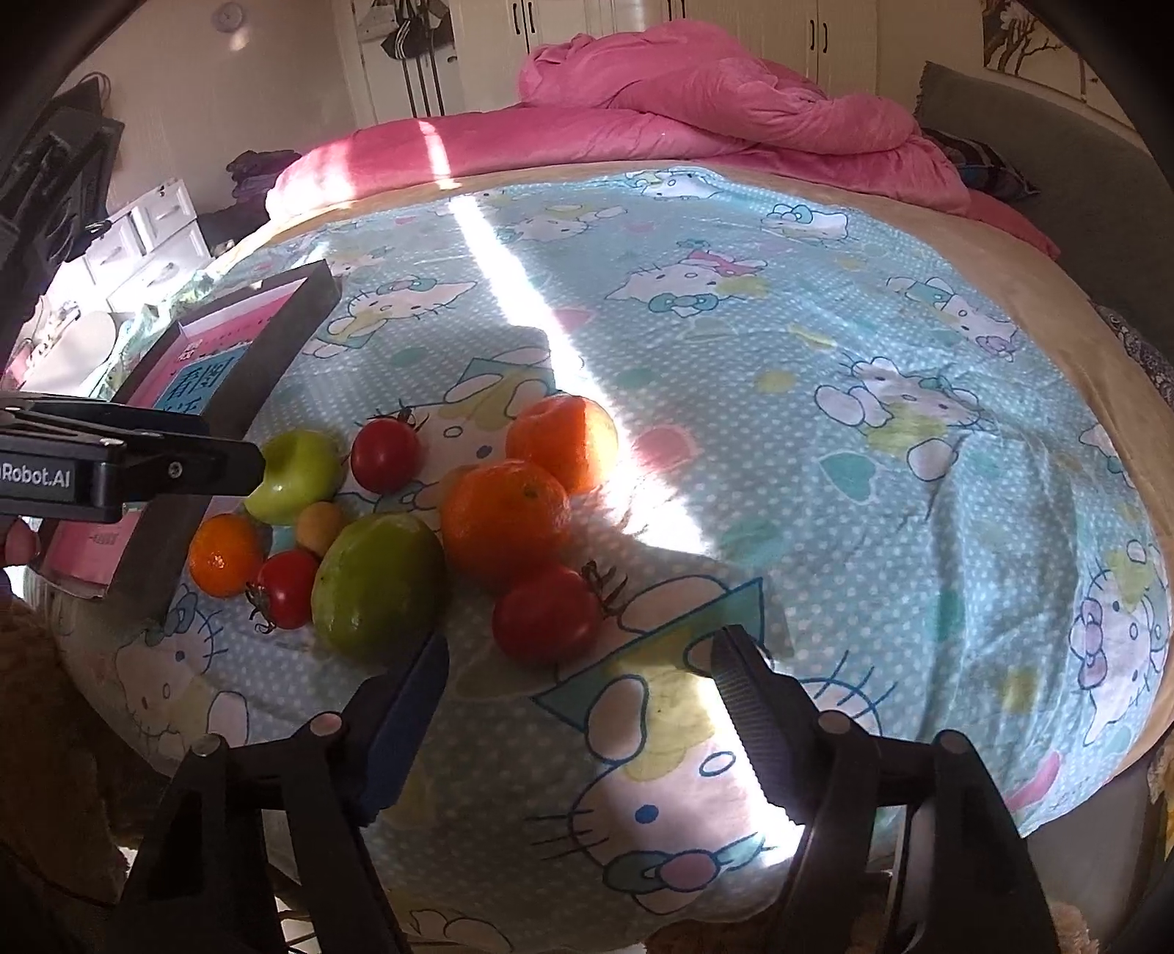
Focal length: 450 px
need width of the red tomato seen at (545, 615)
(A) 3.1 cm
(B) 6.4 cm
(A) 3.1 cm
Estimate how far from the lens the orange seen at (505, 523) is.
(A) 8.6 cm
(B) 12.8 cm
(B) 12.8 cm
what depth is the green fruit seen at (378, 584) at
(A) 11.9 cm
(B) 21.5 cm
(A) 11.9 cm
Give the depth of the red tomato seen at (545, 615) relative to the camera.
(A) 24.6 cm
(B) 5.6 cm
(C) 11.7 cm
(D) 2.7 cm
(C) 11.7 cm
